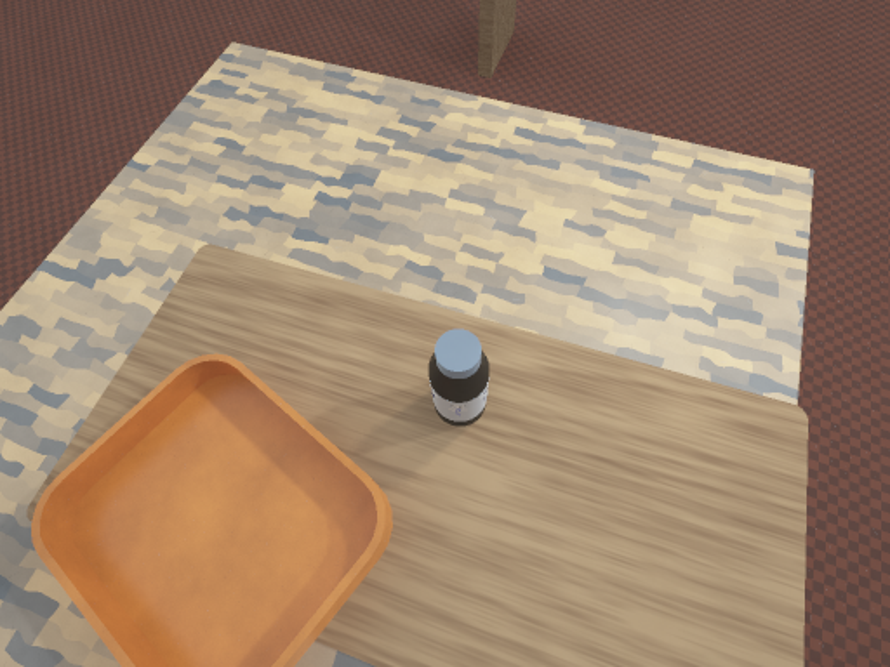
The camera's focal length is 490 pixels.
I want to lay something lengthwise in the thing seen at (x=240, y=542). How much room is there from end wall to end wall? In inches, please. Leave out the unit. 8.0
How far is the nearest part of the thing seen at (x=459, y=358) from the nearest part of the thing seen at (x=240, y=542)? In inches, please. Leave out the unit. 2.8
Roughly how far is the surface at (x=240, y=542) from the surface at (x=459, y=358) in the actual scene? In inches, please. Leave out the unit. 8.5
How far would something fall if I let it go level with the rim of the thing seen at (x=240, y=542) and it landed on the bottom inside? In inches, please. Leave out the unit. 1.2
